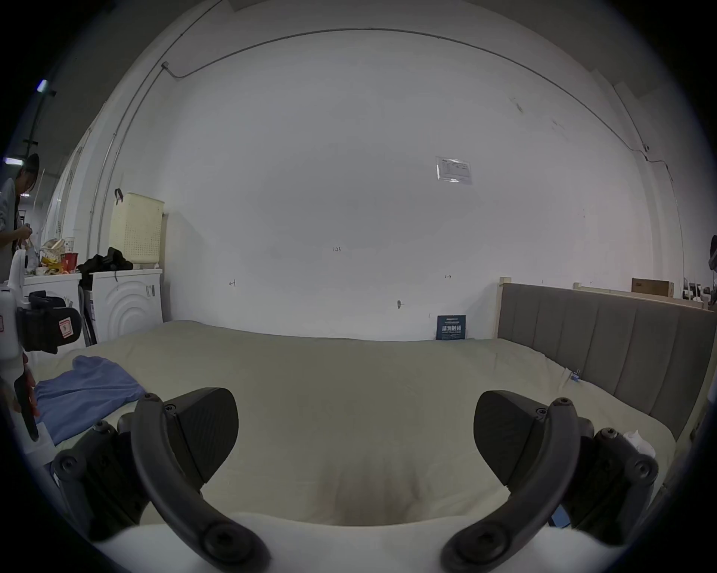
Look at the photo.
what depth is pixel (x=365, y=300) at
[cm] Just the number.

110.6

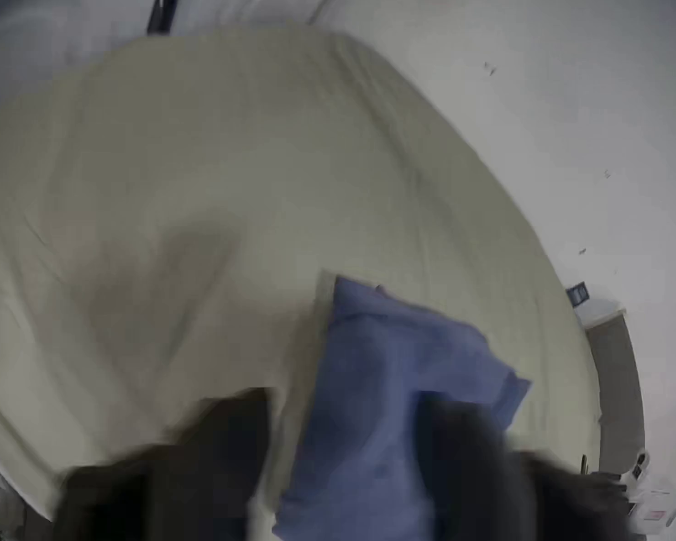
what depth is pixel (x=561, y=346) at
[cm] Just the number.

48.4

